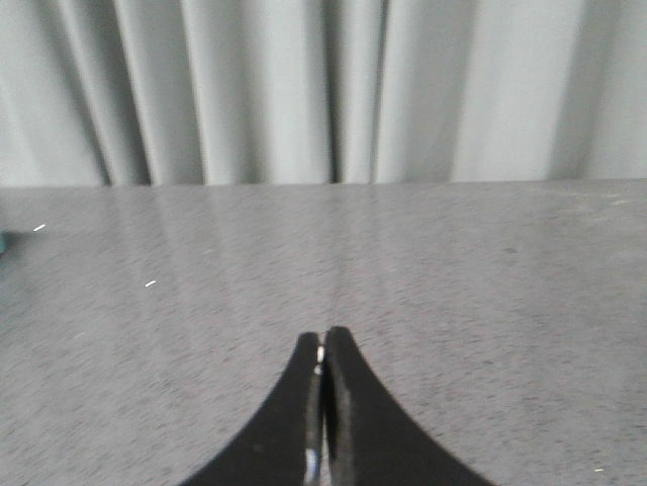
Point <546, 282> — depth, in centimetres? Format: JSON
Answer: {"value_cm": 45.5}
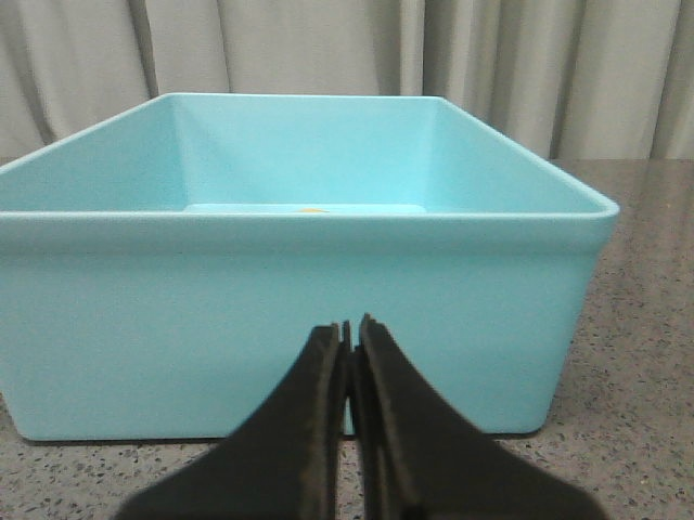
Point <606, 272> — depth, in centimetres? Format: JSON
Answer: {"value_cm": 37.5}
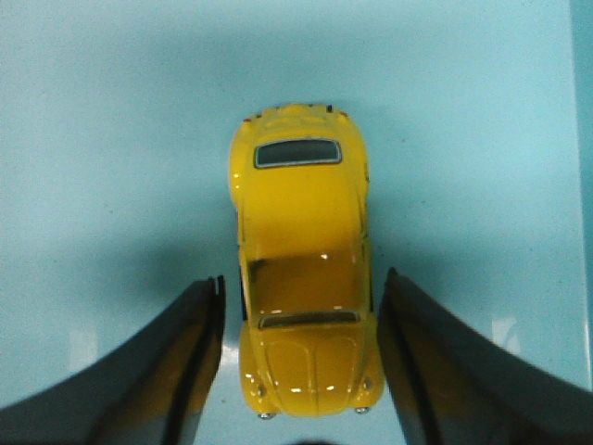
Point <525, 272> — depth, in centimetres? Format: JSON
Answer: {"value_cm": 16.8}
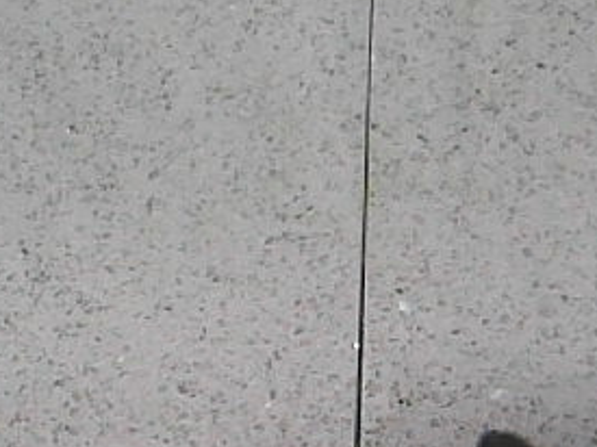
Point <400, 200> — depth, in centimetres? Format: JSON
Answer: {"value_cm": 36.8}
